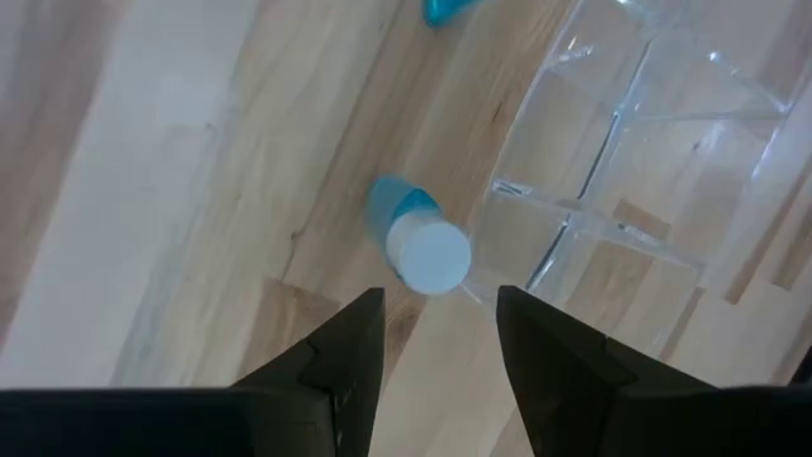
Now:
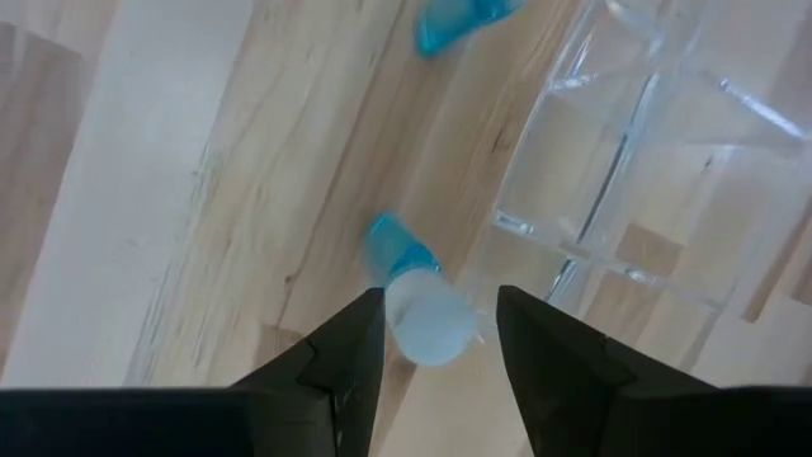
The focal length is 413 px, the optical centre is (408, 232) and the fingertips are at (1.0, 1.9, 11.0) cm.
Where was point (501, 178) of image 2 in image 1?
[499, 149]
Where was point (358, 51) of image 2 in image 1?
[370, 15]
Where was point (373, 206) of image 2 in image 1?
[377, 170]
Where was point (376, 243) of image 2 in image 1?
[378, 201]
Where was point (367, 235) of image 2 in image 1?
[370, 197]
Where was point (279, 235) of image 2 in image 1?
[288, 191]
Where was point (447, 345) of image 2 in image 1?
[450, 277]
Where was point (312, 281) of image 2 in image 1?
[317, 237]
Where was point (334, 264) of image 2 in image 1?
[338, 221]
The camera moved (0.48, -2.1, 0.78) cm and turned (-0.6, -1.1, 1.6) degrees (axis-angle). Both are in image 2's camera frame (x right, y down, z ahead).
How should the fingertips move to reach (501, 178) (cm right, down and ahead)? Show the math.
Same point in image 1: (499, 149)
Lens distortion: small
With the camera's turn undone = (499, 149) rotated by (0.6, 1.1, -1.6) degrees = (505, 141)
Shift in y = 141 − 178 = -37 px
Pixels from centre = 141 − 232 = -91 px
Depth = (focal length × move down − pixels from centre × move ahead) / shift = (413 × (-2.1) − (-91) × 0.78) / (-37) = (-867.3 − (-70.98)) / (-37) = -796.32 / (-37) = 21.5 cm
Right of the camera = (x − centre x) × depth / focal length = (501 − 408) × 21.5 / 413 = 4.8 cm
Down from the camera = (y − centre y) × depth / focal length = (178 − 232) × 21.5 / 413 = -2.8 cm
From the fingertips = (right, down, depth) − fingertips = (4.8, -2.8, 21.5) − (1.0, 1.9, 11.0) = (3.8, -4.7, 10.5) cm
Between the fingers? no
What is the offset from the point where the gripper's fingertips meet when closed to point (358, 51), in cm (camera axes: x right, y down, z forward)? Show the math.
Same point in image 1: (370, 15)
Lens distortion: small
With the camera's turn undone = (370, 15) rotated by (0.6, 1.1, -1.6) degrees = (372, 11)
Shift in y = 11 − 51 = -40 px
Pixels from centre = 11 − 232 = -221 px
Depth = (focal length × move down − pixels from centre × move ahead) / shift = (413 × (-2.1) − (-221) × 0.78) / (-40) = (-867.3 − (-172.38)) / (-40) = -694.92 / (-40) = 17.4 cm
Right of the camera = (x − centre x) × depth / focal length = (358 − 408) × 17.4 / 413 = -2.1 cm
Down from the camera = (y − centre y) × depth / focal length = (51 − 232) × 17.4 / 413 = -7.6 cm
From the fingertips = (right, down, depth) − fingertips = (-2.1, -7.6, 17.4) − (1.0, 1.9, 11.0) = (-3.1, -9.5, 6.4) cm
Between the fingers? no
